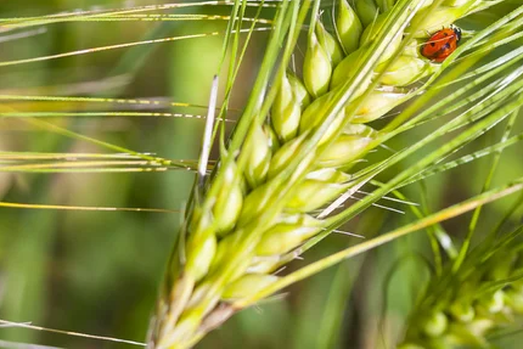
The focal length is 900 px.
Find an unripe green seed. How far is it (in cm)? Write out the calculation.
Position in the image: (226, 197)
Endpoints: (223, 234), (231, 161)
Apparent span = √((231 − 223)² + (234 − 161)²) = 73 px
Physical span ≈ 1.0 cm
Depth = focal length × physical span / apparent span = 900 × 1.0 / 73 = 12.3 cm
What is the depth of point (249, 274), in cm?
12.6
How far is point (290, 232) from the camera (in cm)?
12.4
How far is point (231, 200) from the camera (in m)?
0.123
